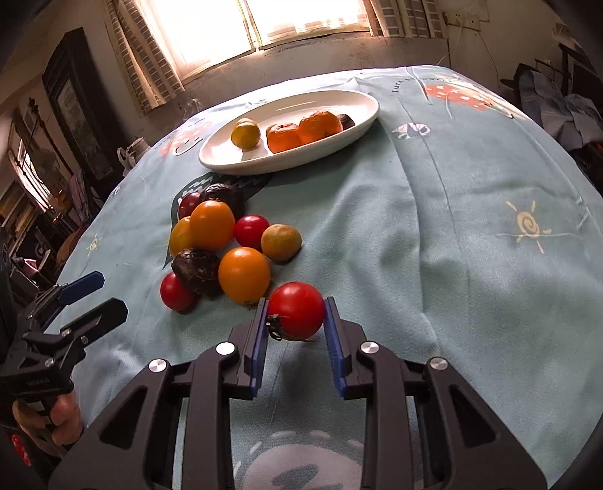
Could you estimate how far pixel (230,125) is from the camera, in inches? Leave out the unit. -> 13.6
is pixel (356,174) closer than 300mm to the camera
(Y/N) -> Y
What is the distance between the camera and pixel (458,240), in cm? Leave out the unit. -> 12.7
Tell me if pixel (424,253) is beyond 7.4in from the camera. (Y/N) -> N
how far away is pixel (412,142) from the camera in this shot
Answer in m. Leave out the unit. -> 0.204
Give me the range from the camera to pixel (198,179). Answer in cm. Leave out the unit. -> 30.1
